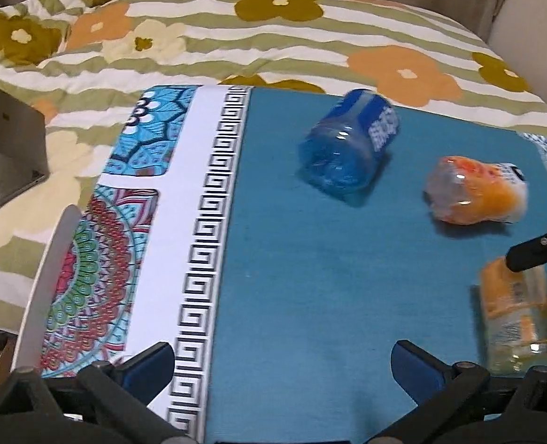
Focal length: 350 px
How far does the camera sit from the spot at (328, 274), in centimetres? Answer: Approximately 26.0 centimetres
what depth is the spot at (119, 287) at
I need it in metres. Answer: Approximately 0.244 metres
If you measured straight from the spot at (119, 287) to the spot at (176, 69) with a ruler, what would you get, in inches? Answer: Approximately 26.0 inches
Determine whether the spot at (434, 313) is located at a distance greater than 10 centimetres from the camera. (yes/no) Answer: Yes
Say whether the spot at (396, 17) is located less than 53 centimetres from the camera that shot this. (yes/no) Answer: No
